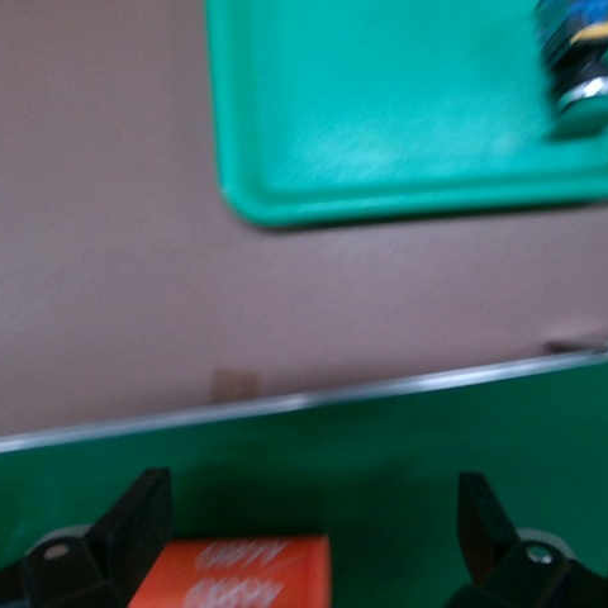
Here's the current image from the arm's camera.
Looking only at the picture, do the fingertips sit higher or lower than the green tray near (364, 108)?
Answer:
Lower.
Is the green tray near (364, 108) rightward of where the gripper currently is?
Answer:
Yep.
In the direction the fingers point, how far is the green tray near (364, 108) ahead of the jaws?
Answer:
15.1 cm.
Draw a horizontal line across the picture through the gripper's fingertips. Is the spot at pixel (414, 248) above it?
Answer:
Yep.
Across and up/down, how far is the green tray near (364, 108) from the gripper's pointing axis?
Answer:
Right: 2.0 cm, then up: 16.3 cm.
